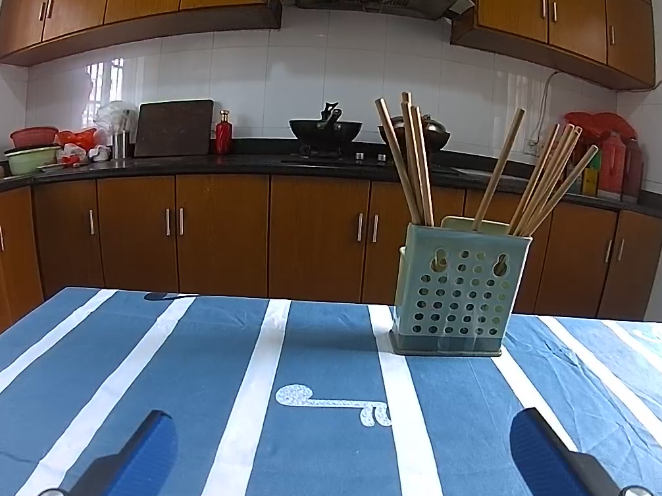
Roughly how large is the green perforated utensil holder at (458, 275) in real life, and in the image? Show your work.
Real size ≈ 15.3 cm
Edges: (453, 354), (469, 218)
Size in pixels = sqrt((469 - 453)^2 + (354 - 218)^2) = 137 px
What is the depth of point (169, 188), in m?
1.418
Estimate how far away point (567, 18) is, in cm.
136.2
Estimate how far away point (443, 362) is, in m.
0.421
